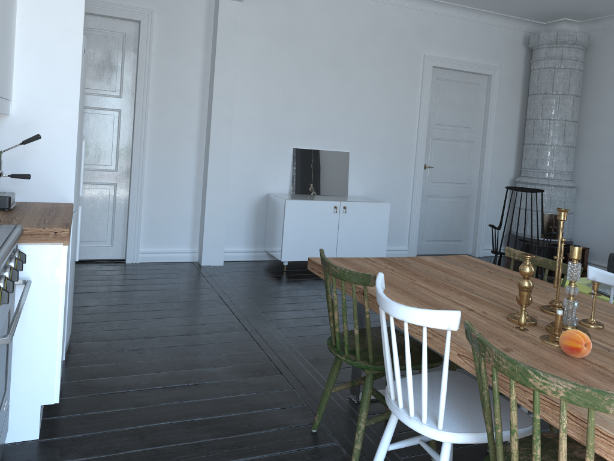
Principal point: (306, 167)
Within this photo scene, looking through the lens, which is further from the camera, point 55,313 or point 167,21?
point 167,21

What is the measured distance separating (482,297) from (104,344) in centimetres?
225

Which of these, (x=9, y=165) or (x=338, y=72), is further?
(x=338, y=72)

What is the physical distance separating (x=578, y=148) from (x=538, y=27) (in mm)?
1675

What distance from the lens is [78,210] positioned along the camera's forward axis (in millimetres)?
3433

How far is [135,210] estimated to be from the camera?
5.17 m

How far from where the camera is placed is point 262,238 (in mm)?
5725

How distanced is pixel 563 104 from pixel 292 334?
4727 mm

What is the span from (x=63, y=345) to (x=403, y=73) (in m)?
4.84

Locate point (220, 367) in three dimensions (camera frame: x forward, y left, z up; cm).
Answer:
(299, 49, -113)

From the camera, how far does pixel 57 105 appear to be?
2.83m

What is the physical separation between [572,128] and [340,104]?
116 inches

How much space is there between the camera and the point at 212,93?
5.23 m

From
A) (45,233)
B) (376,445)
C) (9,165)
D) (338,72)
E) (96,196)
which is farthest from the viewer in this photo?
(338,72)

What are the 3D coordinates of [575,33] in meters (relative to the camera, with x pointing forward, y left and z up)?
(6.37, -3.25, 1.62)

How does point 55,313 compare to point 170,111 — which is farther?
point 170,111

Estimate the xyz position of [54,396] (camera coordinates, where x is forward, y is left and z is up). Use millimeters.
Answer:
(2194, 1048, -951)

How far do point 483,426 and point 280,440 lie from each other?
0.99 m

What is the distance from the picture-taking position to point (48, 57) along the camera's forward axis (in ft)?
9.17

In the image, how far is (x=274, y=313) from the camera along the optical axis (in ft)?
13.1

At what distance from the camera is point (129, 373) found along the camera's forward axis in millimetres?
2834

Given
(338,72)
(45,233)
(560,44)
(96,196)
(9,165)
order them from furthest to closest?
1. (560,44)
2. (338,72)
3. (96,196)
4. (9,165)
5. (45,233)

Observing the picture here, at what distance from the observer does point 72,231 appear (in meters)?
2.95
